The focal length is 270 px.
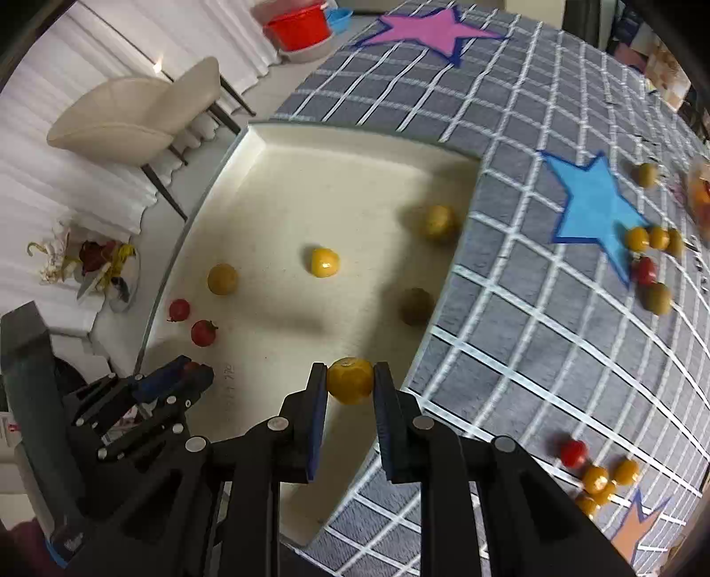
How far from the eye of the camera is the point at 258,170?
230 millimetres

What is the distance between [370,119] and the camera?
0.690 ft

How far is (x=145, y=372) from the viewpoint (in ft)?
0.666

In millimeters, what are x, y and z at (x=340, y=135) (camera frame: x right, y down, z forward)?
(-6, -132, 186)

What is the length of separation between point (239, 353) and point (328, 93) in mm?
275

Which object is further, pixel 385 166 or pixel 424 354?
pixel 385 166

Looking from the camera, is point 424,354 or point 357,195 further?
point 357,195

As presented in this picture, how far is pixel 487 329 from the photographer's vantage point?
0.157m

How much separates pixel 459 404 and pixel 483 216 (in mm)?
128

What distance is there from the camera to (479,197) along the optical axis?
17.2 centimetres

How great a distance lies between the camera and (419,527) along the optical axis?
0.142 m

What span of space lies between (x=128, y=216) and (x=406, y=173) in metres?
1.608

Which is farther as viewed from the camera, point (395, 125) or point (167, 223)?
point (167, 223)

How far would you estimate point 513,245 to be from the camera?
0.160m

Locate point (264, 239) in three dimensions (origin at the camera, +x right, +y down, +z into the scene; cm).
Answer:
(-6.8, -5.1, 21.0)

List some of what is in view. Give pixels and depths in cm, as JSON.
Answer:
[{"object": "grey checked tablecloth", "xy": [532, 346], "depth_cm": 14.6}, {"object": "small round yellow tomato", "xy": [350, 380], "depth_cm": 10.5}]

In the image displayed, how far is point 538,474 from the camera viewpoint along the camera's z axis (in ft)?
0.153

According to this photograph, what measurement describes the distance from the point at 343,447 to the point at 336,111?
293 millimetres
